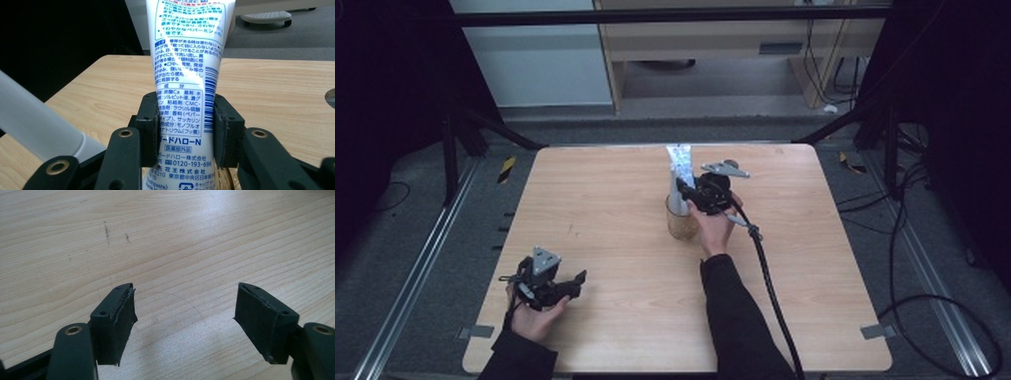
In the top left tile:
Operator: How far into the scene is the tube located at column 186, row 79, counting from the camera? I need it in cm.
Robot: 8.4 cm
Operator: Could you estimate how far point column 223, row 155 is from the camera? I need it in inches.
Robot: 3.0 in
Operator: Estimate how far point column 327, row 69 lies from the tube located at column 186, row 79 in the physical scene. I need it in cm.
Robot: 28.3 cm
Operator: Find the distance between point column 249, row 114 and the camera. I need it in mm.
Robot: 231 mm
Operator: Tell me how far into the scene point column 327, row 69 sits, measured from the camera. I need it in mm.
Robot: 251 mm
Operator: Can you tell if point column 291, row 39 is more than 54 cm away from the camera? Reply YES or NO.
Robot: YES
